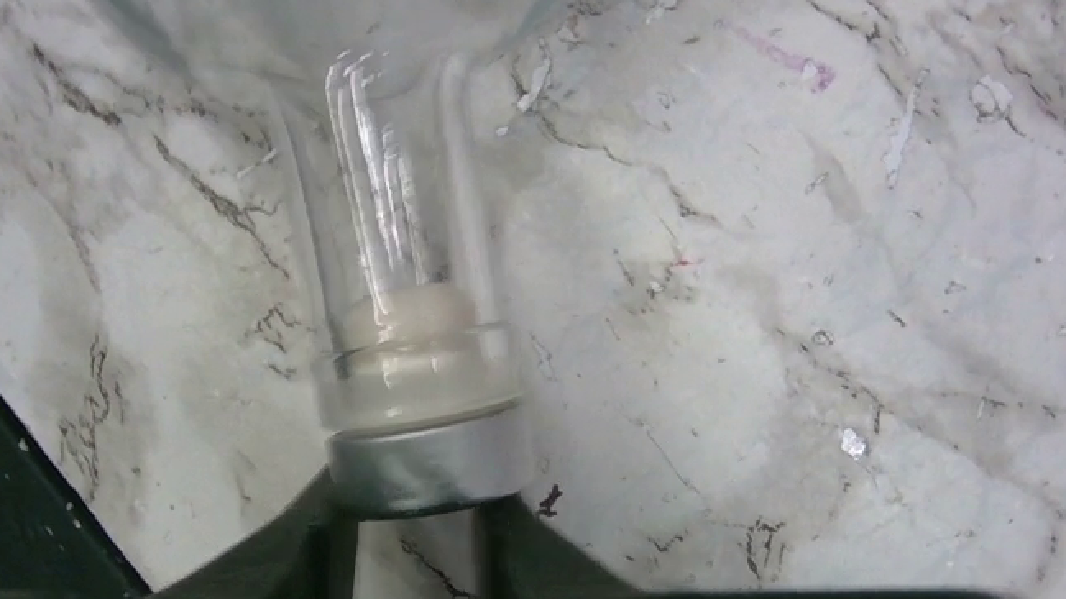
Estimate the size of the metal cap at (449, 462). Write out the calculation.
Physical size ~ 3.3 cm
Edges: (335, 482), (530, 449)
Size in pixels = sqrt((530 - 335)**2 + (482 - 449)**2) = 198 px
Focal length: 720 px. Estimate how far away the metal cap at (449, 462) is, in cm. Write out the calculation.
Depth = focal length * physical size / size in pixels = 720 * 3.3 / 198 = 12.0 cm
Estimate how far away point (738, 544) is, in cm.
15.5
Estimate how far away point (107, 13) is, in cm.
17.1
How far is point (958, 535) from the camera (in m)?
0.147
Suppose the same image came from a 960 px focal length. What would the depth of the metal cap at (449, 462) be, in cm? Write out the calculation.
Depth = focal length * physical size / size in pixels = 960 * 3.3 / 198 = 16.0 cm
